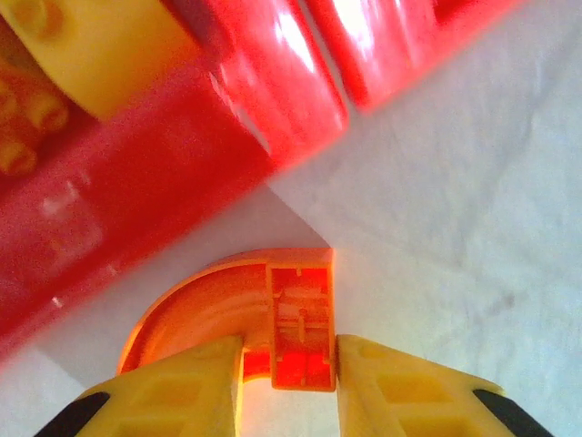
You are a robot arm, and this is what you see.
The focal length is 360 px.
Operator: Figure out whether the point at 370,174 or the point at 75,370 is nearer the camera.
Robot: the point at 370,174
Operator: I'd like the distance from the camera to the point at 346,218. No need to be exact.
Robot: 97 millimetres
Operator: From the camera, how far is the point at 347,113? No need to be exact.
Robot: 93 millimetres
